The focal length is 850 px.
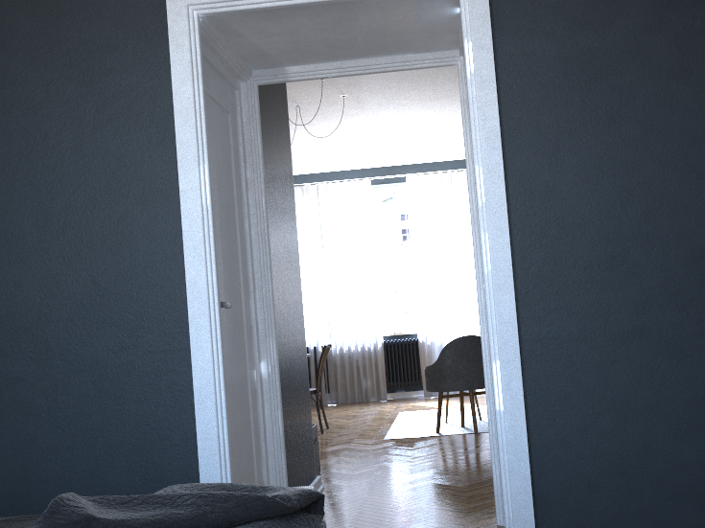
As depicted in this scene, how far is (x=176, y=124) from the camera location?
3156 millimetres

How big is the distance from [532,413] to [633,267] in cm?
63

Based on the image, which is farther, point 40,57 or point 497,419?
point 40,57

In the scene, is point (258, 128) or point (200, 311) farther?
point (258, 128)

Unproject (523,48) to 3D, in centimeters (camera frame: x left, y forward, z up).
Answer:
(-61, 305, 78)

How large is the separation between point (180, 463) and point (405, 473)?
2559 millimetres

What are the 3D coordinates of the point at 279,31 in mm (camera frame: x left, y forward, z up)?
(303, 3604, 975)

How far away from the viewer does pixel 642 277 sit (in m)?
2.95

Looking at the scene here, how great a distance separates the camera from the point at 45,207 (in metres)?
3.23

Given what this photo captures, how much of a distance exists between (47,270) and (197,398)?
2.43ft

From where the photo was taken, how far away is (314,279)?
420 inches

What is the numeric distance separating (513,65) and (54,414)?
2.10m

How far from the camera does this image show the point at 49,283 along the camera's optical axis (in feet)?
10.5

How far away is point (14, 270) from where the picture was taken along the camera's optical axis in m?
3.23

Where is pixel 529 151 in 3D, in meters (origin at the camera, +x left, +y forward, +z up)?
(-0.64, 3.02, 0.40)

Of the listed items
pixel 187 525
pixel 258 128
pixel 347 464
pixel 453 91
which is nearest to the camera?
pixel 187 525

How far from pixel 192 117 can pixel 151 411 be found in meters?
1.08

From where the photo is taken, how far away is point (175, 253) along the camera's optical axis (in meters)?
3.16

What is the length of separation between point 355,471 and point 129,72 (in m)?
3.31

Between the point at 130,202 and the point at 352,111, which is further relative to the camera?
the point at 352,111

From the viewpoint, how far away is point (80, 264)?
320 cm

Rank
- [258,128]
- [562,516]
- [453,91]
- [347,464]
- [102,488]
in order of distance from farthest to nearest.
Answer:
[453,91]
[347,464]
[258,128]
[102,488]
[562,516]

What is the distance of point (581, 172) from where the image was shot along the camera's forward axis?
299cm
